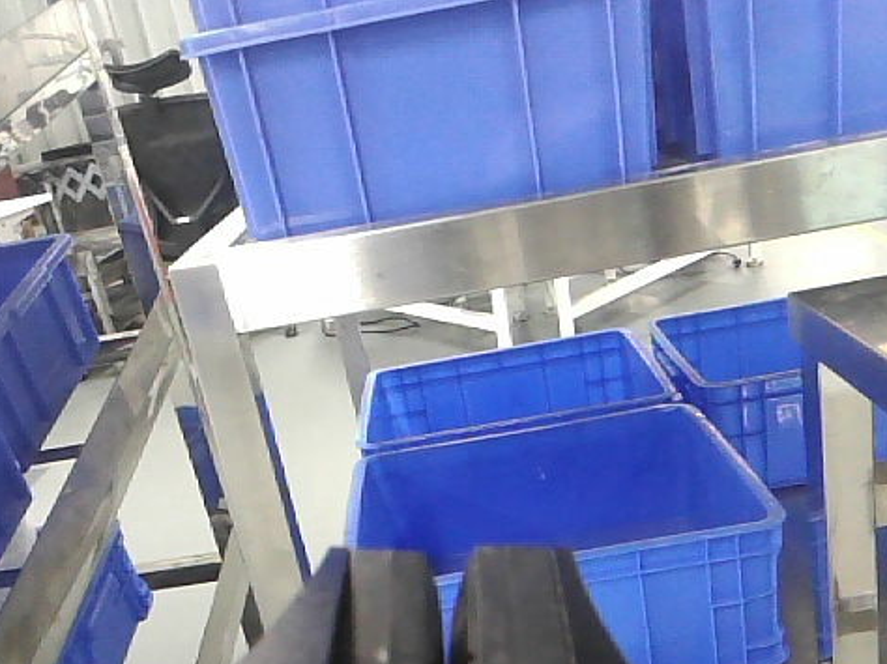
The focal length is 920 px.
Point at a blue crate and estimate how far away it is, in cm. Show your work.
Location: (365, 109)
Endpoints: (218, 118), (652, 118)
Span in the image = 652 - 218 = 434 px
Physical span ≈ 32.3 cm
Distance from the camera = focal length × physical span / span in the image = 920 × 32.3 / 434 = 68.5 cm
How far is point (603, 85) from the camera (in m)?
0.678
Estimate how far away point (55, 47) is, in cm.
123.7
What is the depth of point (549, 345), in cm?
145.3
